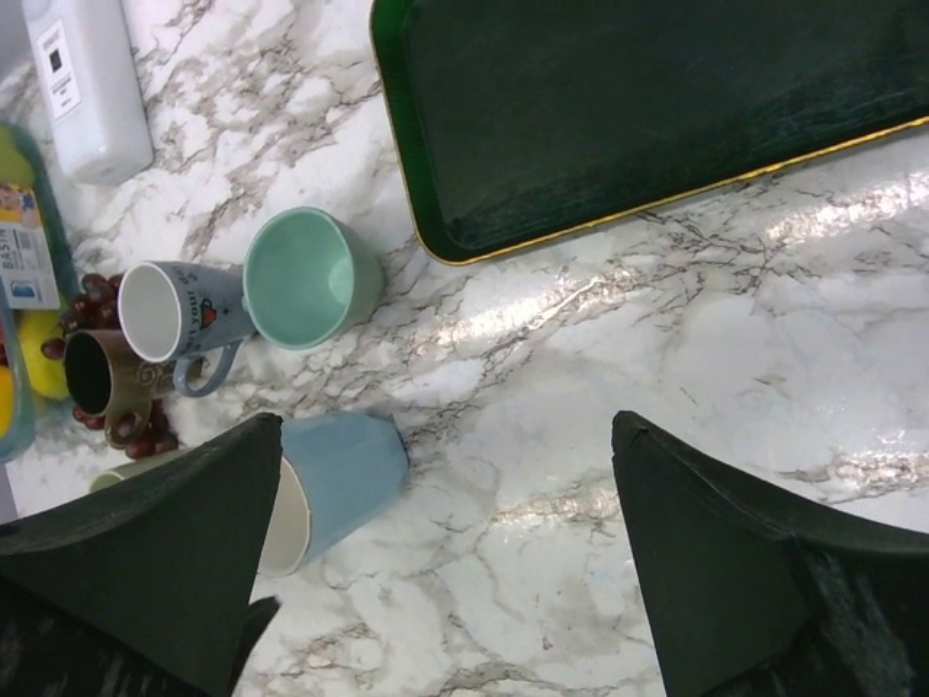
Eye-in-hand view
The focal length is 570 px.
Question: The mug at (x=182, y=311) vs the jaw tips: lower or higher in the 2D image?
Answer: higher

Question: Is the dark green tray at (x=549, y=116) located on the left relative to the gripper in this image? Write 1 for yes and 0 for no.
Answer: 0

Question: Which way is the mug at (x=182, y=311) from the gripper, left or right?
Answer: left

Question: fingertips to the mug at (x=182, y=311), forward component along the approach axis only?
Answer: 17.9 cm

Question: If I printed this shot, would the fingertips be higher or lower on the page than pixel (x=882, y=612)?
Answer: higher

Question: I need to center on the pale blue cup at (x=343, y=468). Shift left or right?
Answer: left

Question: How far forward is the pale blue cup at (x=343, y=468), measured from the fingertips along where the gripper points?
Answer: 8.4 cm

